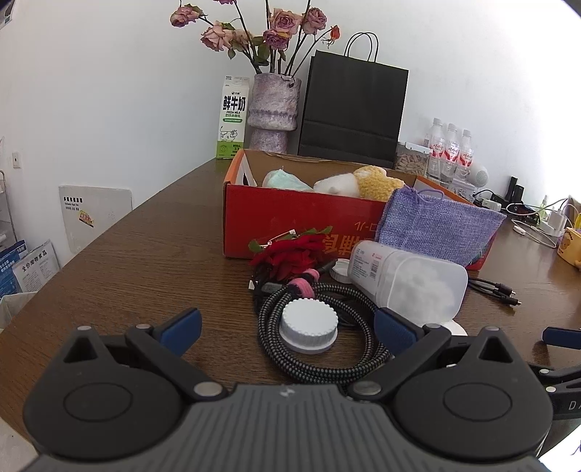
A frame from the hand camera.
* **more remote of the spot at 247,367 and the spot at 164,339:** spot at 247,367
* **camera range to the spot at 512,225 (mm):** 580
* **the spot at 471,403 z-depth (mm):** 44
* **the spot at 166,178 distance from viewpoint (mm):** 829
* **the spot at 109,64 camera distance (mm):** 642
